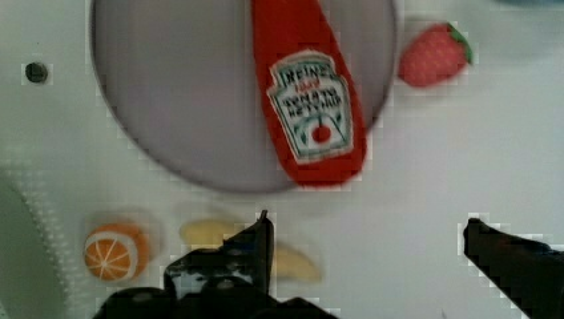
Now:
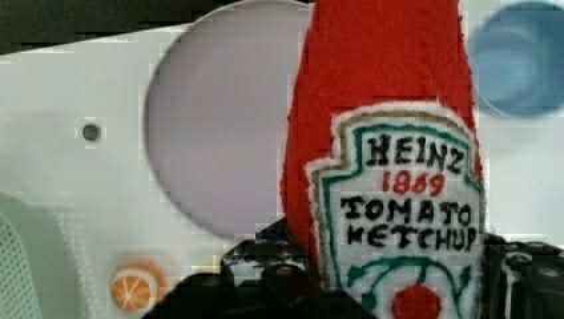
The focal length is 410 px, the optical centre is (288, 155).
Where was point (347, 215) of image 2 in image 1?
moved
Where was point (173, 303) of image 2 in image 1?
on the gripper
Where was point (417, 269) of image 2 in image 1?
moved
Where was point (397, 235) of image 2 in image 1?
moved
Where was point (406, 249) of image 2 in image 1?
moved
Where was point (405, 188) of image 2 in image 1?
moved
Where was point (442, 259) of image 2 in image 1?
moved
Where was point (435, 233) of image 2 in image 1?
moved
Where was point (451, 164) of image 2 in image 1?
moved
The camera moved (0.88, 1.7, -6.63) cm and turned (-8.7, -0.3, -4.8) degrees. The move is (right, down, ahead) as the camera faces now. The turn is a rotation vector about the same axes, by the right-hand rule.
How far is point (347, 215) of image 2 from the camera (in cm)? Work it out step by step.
Same point in image 1: it moved, so can't triangulate
Depth by eye ≈ 13.0 cm
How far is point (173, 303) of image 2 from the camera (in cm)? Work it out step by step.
Same point in image 1: it moves with the camera, so can't triangulate
Depth by eye ≈ 9.4 cm
